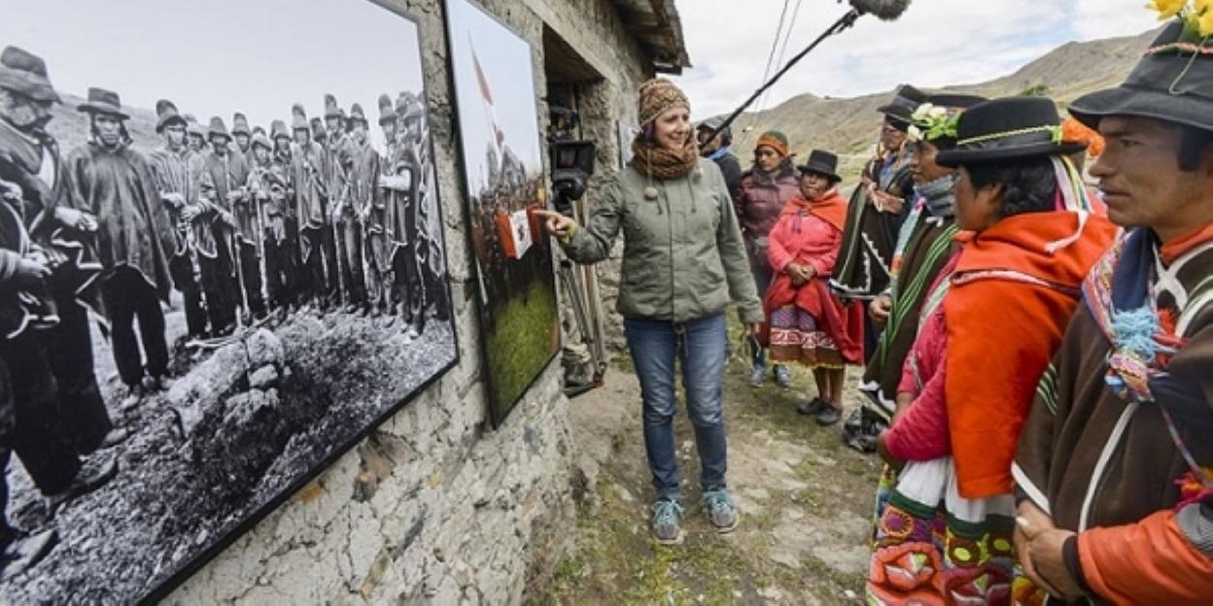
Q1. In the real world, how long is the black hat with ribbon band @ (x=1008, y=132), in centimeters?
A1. 30.5 cm

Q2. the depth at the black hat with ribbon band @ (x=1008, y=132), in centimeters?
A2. 185.0 cm

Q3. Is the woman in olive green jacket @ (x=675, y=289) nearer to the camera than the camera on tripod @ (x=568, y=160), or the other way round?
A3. The woman in olive green jacket

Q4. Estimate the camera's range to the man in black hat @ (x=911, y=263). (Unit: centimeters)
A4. 235.1 cm

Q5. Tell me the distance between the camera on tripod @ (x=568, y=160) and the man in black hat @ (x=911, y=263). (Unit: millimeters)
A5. 1438 mm

